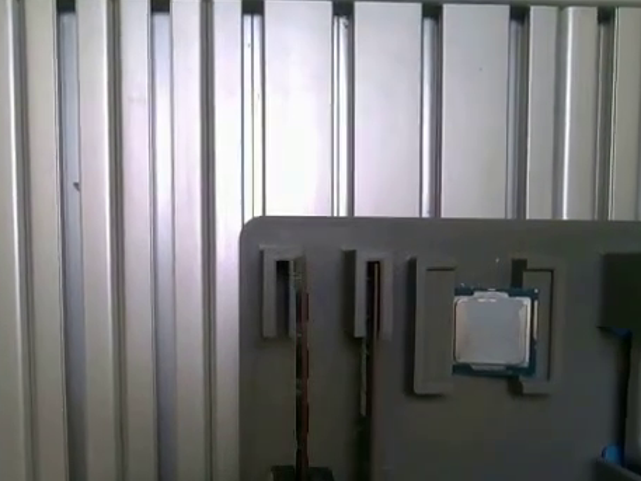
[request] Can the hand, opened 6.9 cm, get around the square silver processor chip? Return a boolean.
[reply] true
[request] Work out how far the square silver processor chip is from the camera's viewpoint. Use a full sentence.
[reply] Looking through the camera, the square silver processor chip is about 23.1 cm away.
